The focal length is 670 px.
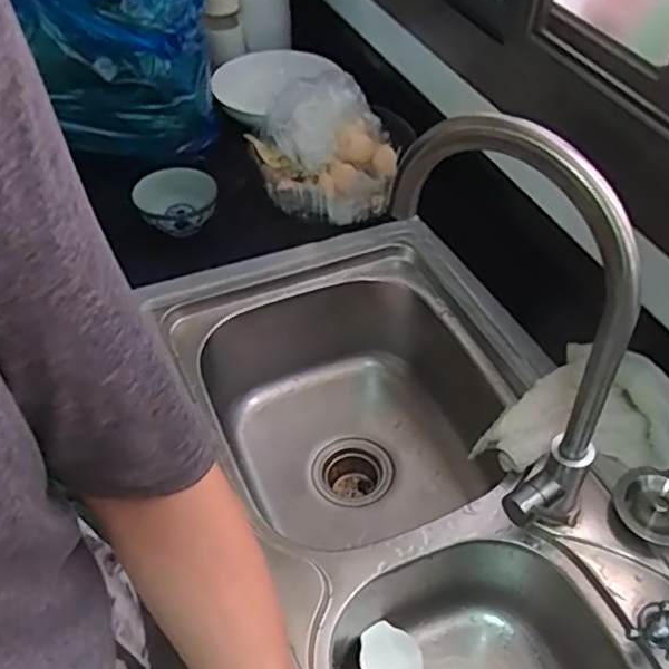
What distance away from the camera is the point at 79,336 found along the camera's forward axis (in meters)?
0.289

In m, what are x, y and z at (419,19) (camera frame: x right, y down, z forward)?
(0.121, -0.429, 0.983)

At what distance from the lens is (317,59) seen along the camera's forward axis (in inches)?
48.31

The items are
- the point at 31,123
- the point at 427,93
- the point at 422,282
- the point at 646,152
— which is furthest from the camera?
the point at 427,93

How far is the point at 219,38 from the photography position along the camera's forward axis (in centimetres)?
123.5

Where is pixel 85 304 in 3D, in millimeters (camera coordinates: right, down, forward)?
(-104, -11, 292)

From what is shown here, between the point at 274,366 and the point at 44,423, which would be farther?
the point at 274,366

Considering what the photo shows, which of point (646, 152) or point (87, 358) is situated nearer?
point (87, 358)

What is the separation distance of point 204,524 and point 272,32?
109.4 cm

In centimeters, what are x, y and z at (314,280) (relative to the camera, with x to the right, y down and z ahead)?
(-2.4, -6.9, 91.8)

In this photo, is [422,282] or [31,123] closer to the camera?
[31,123]

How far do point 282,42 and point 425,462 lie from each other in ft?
2.677

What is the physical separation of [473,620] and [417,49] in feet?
2.562

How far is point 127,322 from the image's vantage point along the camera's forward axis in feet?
1.039

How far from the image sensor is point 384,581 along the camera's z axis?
64.7 centimetres

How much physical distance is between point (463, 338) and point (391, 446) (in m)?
0.197

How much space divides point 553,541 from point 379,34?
2.671 feet

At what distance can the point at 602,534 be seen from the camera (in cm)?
63.9

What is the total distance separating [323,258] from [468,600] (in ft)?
1.575

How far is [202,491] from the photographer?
0.368m

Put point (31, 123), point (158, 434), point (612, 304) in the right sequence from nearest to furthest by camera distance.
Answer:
1. point (31, 123)
2. point (158, 434)
3. point (612, 304)

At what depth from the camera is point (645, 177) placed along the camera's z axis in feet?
2.174

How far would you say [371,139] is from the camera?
925mm
